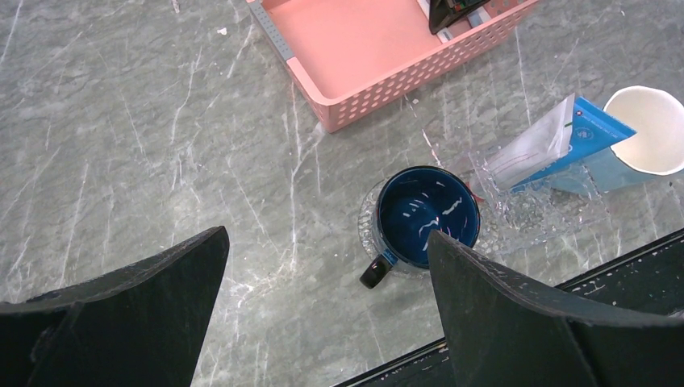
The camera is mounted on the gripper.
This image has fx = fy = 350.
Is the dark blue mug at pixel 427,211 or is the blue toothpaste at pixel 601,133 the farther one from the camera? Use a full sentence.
Out of the dark blue mug at pixel 427,211 and the blue toothpaste at pixel 601,133, the one further from the camera is the dark blue mug.
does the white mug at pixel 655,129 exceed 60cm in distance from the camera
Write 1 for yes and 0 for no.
0
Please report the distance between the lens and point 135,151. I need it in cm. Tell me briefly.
In camera coordinates, point 135,151 has a depth of 39.4cm.
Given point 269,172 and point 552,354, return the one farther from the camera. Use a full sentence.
Out of point 269,172 and point 552,354, the one further from the camera is point 269,172.
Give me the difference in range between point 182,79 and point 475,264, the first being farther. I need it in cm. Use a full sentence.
How much farther point 182,79 is than point 475,264 from the camera: 32.0cm.
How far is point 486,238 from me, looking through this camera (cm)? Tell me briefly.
The range from the camera to point 486,238 is 38.0cm.
